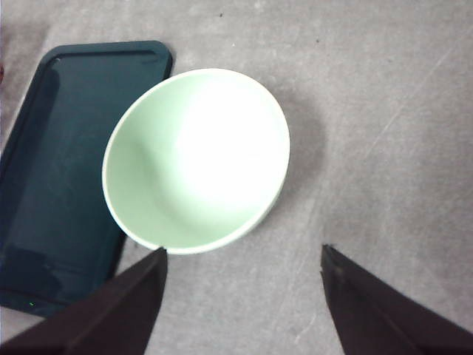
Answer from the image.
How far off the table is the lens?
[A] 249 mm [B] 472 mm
[A] 249 mm
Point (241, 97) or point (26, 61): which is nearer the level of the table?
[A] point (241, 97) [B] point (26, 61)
[B] point (26, 61)
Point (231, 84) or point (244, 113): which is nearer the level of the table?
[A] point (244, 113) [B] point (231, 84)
[A] point (244, 113)
